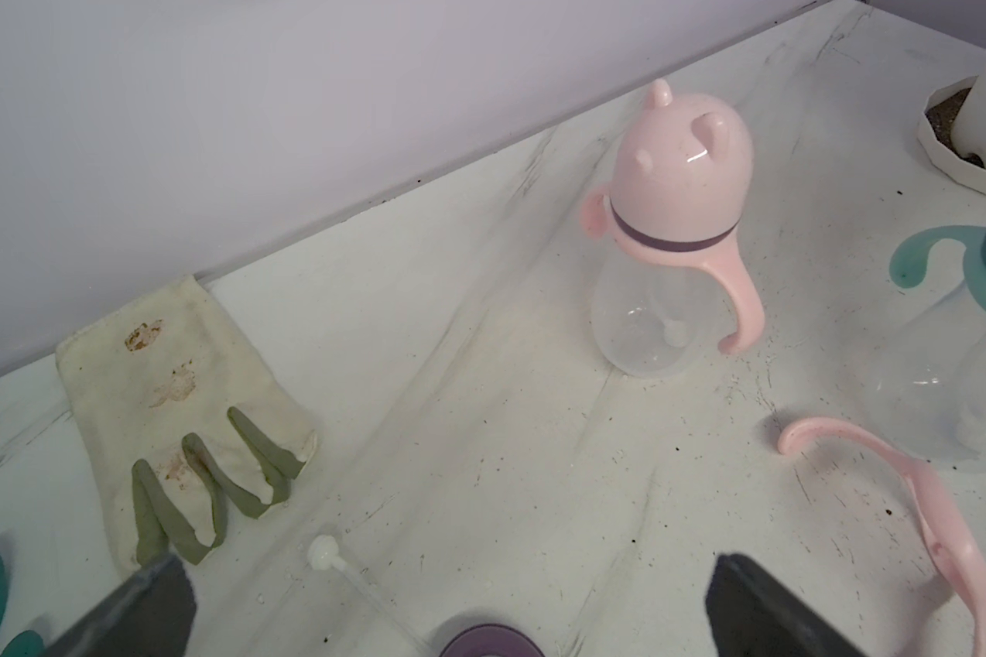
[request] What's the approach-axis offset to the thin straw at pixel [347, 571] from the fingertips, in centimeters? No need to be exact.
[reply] Roughly 15 centimeters ahead of the tips.
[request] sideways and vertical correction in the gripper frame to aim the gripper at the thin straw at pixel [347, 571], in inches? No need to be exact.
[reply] It's 3 inches to the left and 8 inches down.
